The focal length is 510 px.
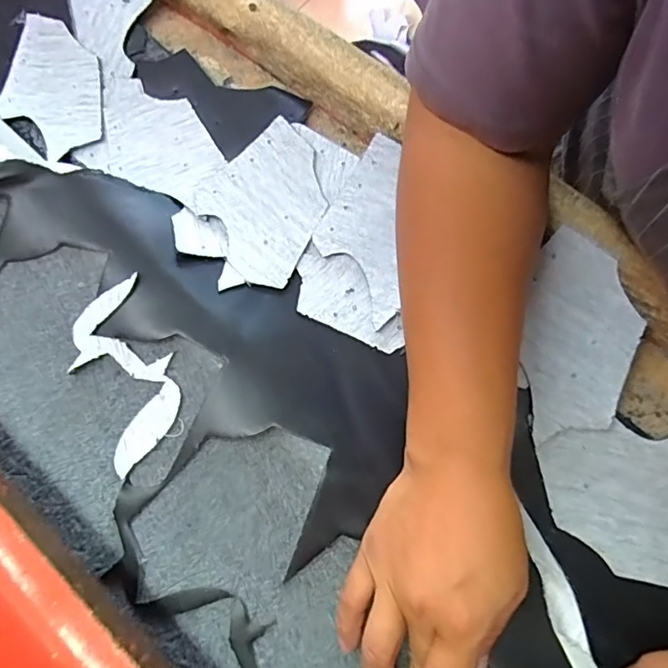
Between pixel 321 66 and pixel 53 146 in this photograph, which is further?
pixel 53 146

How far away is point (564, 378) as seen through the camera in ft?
1.173

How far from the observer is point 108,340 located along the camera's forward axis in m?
0.363

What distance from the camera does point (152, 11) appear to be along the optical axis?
17.27 inches

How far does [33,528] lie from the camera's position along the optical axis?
28.6 centimetres

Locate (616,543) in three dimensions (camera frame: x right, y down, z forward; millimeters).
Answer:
(187, 139, 353)

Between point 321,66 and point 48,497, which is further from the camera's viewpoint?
point 321,66

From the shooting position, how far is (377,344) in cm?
37.6

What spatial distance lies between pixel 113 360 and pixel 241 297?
102mm

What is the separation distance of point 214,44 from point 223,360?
289 millimetres

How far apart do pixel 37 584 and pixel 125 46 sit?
0.424m

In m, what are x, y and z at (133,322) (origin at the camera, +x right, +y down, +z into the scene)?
(-0.147, -0.009, 0.366)

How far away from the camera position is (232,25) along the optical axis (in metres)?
0.414

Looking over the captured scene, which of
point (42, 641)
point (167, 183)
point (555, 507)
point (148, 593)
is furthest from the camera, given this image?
point (167, 183)

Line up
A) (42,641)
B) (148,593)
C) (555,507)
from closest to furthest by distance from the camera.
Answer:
(42,641) → (148,593) → (555,507)

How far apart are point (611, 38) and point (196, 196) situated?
0.299 m

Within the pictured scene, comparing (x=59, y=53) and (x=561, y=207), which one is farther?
(x=59, y=53)

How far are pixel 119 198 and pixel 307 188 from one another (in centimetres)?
15.4

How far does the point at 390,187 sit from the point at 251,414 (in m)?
0.197

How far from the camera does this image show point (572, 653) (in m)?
0.308

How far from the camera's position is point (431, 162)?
292 millimetres

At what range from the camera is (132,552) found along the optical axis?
336 mm

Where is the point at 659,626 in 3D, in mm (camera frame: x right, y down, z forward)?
(208, 187, 343)
